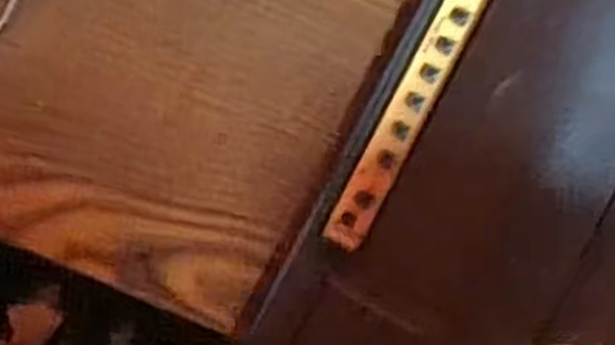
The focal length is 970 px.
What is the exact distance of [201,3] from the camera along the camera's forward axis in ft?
1.306

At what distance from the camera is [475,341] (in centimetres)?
36.0

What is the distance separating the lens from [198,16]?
398 mm

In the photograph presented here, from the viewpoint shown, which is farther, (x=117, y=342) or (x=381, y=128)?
(x=117, y=342)

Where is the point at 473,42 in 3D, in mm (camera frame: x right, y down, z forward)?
(66, -52, 384)

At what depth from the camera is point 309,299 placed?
377mm

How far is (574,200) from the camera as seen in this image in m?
0.358

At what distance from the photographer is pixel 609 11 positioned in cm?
36.7

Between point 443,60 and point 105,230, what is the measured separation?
0.493 ft

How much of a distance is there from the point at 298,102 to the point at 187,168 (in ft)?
0.171

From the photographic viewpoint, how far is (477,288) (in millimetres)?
364

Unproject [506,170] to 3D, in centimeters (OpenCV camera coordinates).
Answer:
(7.6, -0.1, 36.9)

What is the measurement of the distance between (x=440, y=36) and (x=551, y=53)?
4.4 cm

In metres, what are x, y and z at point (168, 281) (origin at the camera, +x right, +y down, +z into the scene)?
(-0.056, 0.044, 0.398)

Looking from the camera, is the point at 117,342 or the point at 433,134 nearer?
the point at 433,134

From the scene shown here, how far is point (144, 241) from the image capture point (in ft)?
1.304

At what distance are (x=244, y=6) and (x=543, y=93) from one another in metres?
0.125

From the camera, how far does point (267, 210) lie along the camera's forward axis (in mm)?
398

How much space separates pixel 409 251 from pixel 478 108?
6.3 cm

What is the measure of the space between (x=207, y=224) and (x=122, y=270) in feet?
0.125

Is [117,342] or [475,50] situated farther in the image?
[117,342]
